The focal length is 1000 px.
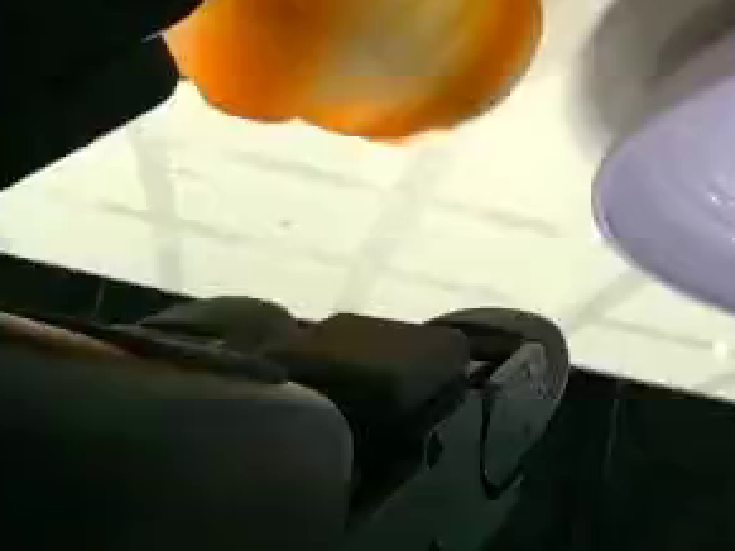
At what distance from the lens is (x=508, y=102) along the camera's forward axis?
0.832 ft

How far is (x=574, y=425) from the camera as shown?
867 millimetres

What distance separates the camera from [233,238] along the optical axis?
41.8 centimetres

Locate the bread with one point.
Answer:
[385,18]

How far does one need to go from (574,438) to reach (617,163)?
2.258ft

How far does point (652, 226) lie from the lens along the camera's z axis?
25.6 cm

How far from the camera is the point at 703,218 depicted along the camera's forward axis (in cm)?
26.6

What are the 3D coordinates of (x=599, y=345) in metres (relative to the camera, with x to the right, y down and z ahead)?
(0.107, 0.031, 0.462)

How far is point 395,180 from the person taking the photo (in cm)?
32.2

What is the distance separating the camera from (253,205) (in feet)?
1.226

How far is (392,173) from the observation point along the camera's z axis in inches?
12.41

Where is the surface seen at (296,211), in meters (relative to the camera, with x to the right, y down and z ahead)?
(-0.026, -0.025, 0.370)

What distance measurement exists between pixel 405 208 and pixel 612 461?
595mm
